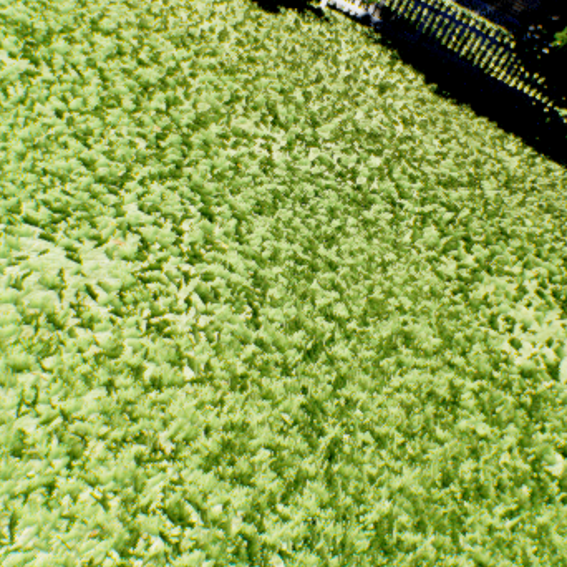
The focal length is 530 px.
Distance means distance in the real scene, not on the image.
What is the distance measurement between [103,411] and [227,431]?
0.60 meters

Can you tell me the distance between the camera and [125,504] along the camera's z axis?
7.82 feet

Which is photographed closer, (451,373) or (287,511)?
(287,511)

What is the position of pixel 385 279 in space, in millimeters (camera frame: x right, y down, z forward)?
(837, -54, 4305)

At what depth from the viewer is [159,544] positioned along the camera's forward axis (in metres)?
2.29

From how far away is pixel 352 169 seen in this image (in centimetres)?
559

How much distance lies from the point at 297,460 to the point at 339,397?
0.54 metres

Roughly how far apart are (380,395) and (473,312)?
164 cm

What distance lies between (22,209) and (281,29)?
7251mm

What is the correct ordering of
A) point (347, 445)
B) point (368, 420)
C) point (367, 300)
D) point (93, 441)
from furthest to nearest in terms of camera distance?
1. point (367, 300)
2. point (368, 420)
3. point (347, 445)
4. point (93, 441)

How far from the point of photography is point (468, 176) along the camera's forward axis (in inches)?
278

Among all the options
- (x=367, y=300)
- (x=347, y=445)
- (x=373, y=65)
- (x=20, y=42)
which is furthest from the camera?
(x=373, y=65)

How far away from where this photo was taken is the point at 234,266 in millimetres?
3731

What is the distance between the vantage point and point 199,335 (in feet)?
10.3

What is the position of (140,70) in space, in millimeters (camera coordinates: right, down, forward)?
(-1482, -2224, 5335)

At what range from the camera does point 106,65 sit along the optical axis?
520 cm

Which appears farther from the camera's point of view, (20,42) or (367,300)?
(20,42)

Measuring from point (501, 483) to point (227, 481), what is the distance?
160 cm

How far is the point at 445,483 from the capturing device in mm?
3100

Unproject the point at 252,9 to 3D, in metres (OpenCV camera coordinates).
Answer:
(-0.56, -5.00, 9.04)

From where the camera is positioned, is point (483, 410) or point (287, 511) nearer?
point (287, 511)

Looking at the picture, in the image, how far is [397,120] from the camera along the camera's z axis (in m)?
7.72

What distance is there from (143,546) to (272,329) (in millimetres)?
1360
